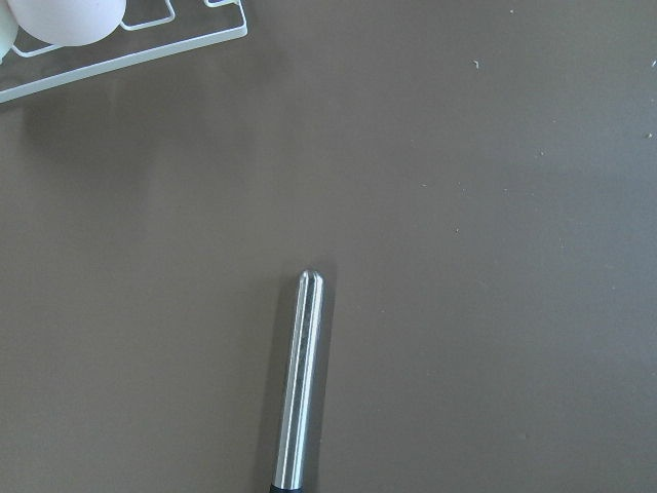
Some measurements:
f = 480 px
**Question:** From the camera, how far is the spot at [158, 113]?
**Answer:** 16.2 in, roughly.

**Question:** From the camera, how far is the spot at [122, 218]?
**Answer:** 15.8 in, roughly.

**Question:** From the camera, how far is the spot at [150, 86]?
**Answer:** 16.2 in, roughly.

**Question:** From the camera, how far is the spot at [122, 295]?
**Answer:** 15.6 in, roughly.

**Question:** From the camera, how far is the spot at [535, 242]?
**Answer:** 16.9 in, roughly.

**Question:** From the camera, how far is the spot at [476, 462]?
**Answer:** 16.2 in, roughly.

